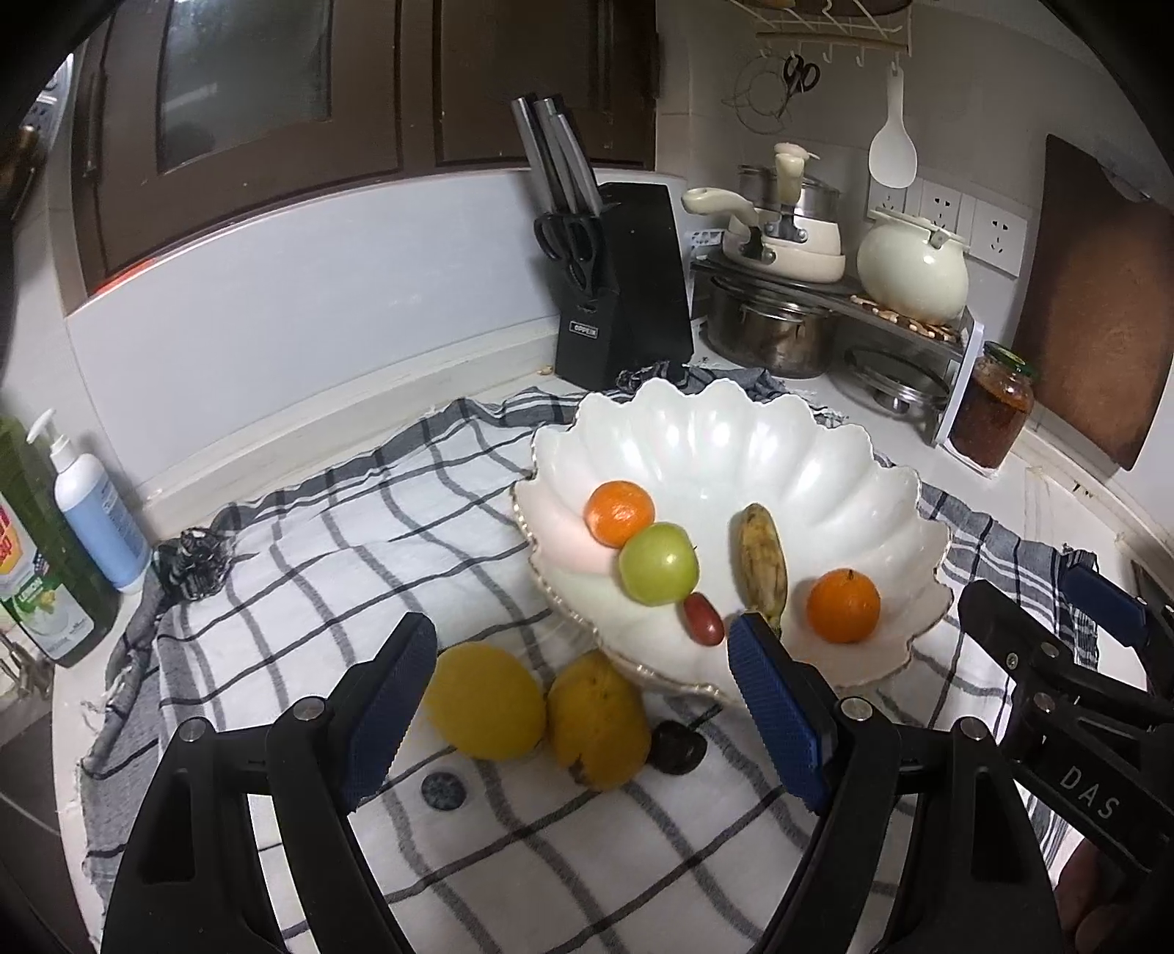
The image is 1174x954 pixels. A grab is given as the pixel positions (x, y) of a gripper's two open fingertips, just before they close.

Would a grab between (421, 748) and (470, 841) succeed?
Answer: Yes

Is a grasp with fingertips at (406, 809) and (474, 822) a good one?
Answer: No

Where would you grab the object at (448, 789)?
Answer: [[436, 840], [454, 744]]

